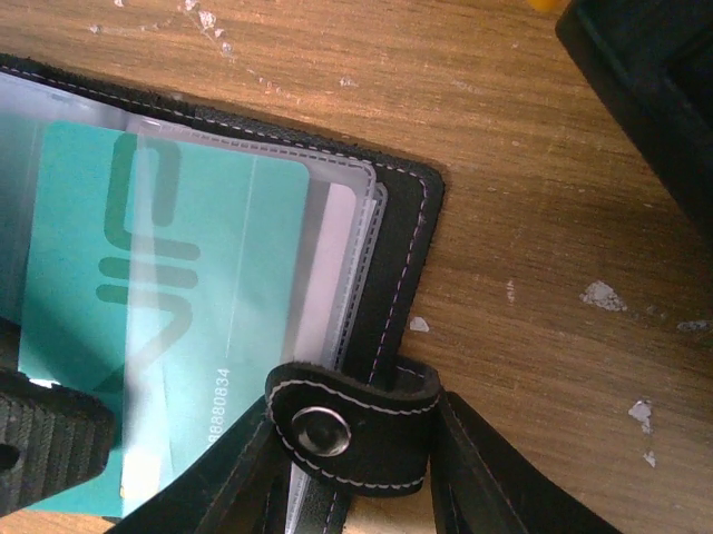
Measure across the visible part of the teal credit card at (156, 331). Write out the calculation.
Actual span ≈ 5.7 cm
Endpoints: (22, 311), (281, 350)
Span in pixels = sqrt((281 - 22)^2 + (350 - 311)^2) = 262 px
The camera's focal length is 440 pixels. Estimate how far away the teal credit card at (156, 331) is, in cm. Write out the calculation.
Distance = focal length * actual span / span in pixels = 440 * 5.7 / 262 = 9.6 cm
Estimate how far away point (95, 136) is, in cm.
9.0
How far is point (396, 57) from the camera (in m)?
0.10
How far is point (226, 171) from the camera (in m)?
0.09
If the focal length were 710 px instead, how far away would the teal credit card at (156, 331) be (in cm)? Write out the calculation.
Distance = focal length * actual span / span in pixels = 710 * 5.7 / 262 = 15.4 cm
